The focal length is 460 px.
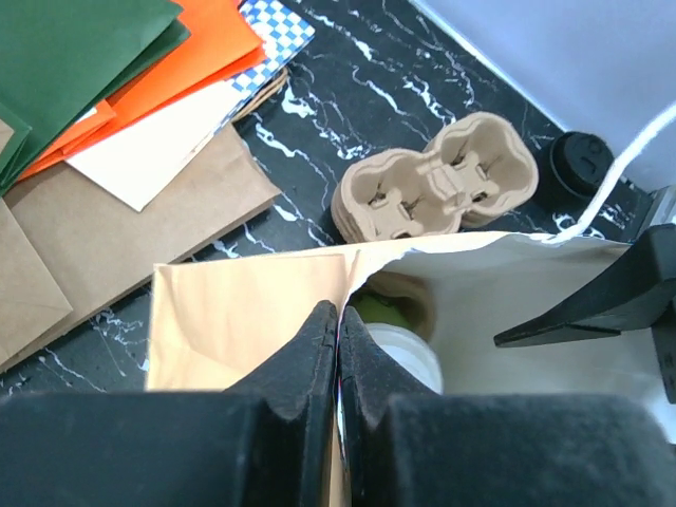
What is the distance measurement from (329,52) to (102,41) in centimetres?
25.3

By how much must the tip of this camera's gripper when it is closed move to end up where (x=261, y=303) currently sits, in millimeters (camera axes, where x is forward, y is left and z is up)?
(39, 31, -2)

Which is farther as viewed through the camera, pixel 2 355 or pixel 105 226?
pixel 105 226

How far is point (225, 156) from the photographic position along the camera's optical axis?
1.406ft

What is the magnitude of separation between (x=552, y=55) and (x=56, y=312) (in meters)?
0.63

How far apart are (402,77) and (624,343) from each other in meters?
0.43

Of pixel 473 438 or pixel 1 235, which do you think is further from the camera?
pixel 1 235

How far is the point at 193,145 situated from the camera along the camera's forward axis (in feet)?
1.36

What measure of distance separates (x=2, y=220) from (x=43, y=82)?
0.386 feet

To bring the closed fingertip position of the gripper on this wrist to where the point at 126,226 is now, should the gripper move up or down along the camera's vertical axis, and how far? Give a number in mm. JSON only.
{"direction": "up", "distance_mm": 42}

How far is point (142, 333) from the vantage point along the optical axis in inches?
16.09

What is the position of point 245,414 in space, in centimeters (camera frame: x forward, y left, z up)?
(3.4, 0.7, -1.2)

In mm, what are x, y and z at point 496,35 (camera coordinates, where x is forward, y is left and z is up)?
(618, -217, 297)

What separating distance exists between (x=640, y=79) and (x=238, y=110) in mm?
485

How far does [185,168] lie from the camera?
1.368 ft

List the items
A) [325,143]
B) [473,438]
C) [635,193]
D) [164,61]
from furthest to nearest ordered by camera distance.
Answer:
1. [635,193]
2. [325,143]
3. [164,61]
4. [473,438]

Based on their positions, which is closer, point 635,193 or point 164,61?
point 164,61

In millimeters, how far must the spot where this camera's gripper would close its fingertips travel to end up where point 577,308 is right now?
124

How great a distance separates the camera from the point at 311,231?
47.7 centimetres

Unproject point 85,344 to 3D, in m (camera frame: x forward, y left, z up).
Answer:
(0.394, 0.219, -0.079)

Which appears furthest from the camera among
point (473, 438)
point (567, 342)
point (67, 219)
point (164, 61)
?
point (164, 61)

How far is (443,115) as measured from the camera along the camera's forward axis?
56.3 centimetres

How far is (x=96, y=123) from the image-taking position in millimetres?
381

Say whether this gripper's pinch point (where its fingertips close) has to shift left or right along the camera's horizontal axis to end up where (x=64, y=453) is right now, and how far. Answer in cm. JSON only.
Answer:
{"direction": "left", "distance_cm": 1.8}

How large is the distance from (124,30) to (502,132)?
37.2cm

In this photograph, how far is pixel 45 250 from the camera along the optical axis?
37.8 centimetres

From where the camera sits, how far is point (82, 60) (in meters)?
0.38
